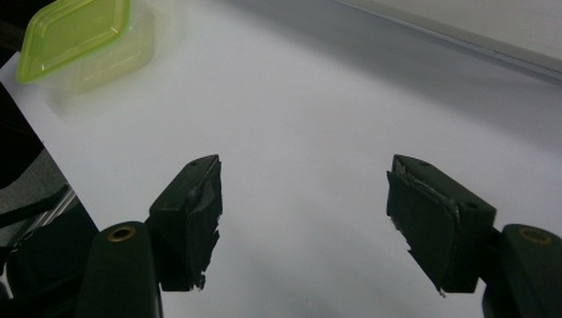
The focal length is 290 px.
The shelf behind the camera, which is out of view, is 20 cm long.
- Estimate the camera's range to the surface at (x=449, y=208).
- It's roughly 70 mm from the lens.
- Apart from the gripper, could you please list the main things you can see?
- I can see a clear container with a green lid on a white surface, with some dark items at the lower left.
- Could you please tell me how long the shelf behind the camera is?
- The shelf behind the camera is 20 cm long.
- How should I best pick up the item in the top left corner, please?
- Gently, by its sides, keeping it level
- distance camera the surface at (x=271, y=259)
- I'd estimate 201 mm.
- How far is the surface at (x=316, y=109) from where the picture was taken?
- Roughly 228 mm.
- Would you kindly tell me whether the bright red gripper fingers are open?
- The gripper fingers are open, but they are black rather than bright red.
